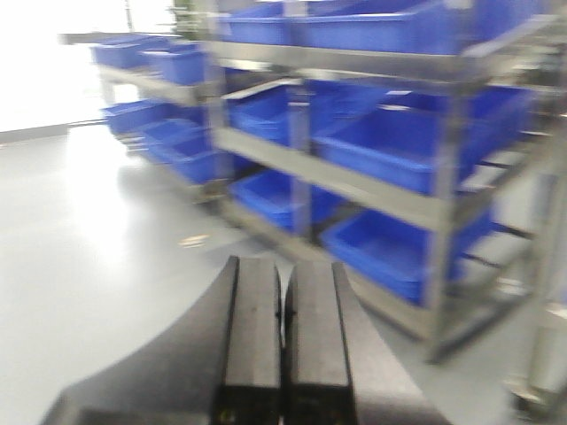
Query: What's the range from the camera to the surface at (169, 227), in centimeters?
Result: 236.6 cm.
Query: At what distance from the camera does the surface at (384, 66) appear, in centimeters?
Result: The depth is 121.9 cm.
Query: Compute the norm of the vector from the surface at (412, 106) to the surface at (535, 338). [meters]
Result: Estimated: 0.879 m.
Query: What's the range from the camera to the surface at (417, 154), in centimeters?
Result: Estimated at 167.4 cm.
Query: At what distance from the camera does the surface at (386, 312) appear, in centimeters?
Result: 157.0 cm, roughly.
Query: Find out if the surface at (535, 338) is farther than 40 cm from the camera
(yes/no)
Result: Yes.
